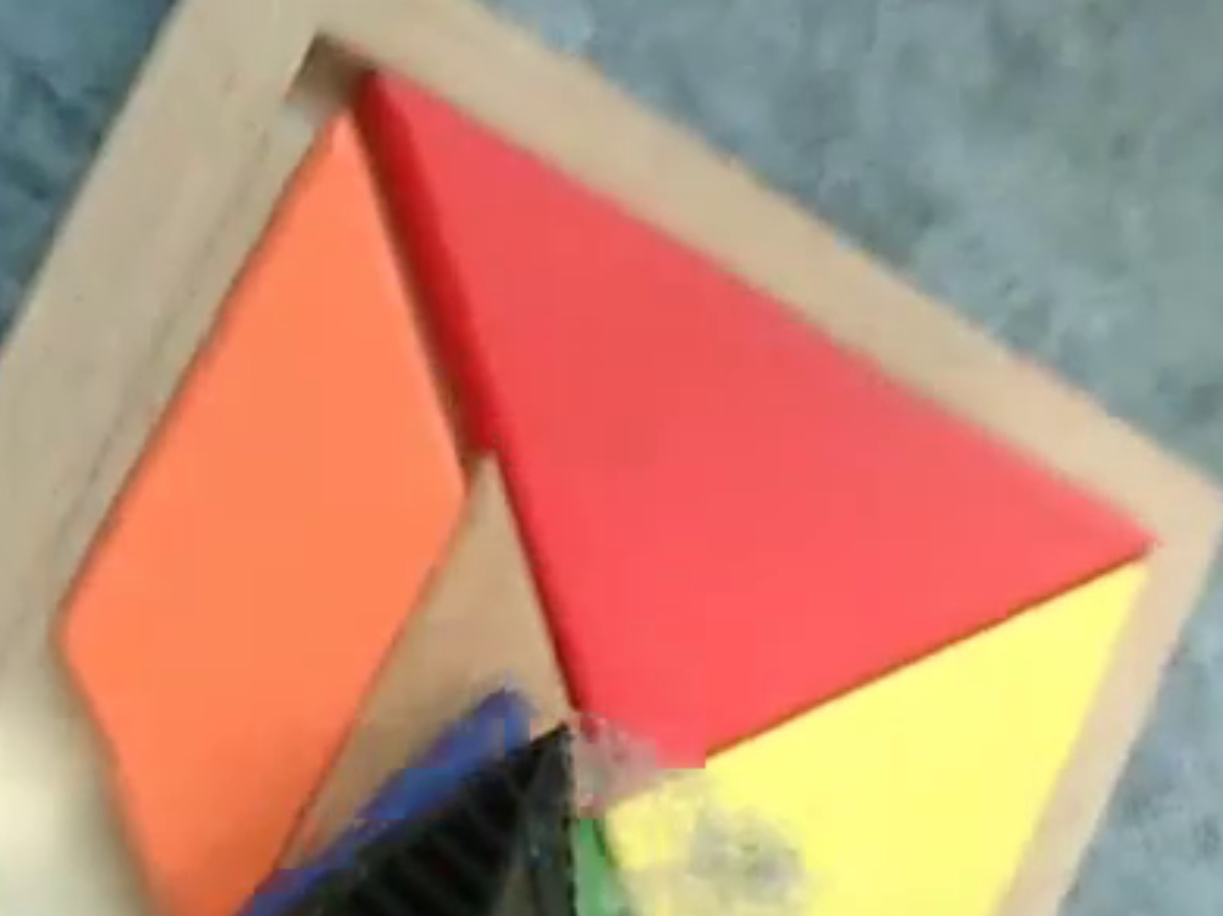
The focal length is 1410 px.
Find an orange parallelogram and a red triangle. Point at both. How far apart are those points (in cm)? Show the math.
Orange parallelogram: at (264, 541), depth ≈ 11.8 cm
Red triangle: at (719, 475), depth ≈ 13.3 cm
Difference in the image plane ≈ 3.9 cm
Depth difference = 13.3 − 11.8 = 1.5 cm
Straight-line distance = √(difference in the image plane² + depth difference²) = √(3.9² + 1.5²) = 4.2 cm
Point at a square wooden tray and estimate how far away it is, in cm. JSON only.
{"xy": [1, 541], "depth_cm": 11.0}
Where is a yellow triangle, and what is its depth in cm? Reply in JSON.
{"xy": [907, 879], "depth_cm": 14.7}
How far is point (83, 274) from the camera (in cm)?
11.0
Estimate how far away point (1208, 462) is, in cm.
17.2
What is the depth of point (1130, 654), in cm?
15.7
